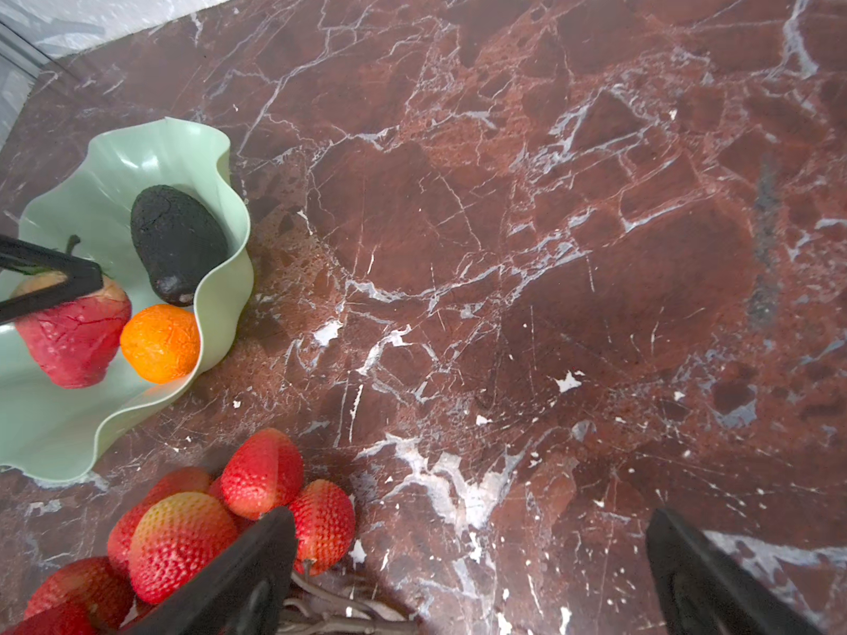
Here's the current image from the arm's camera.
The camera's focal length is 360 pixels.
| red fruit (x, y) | (74,340) |
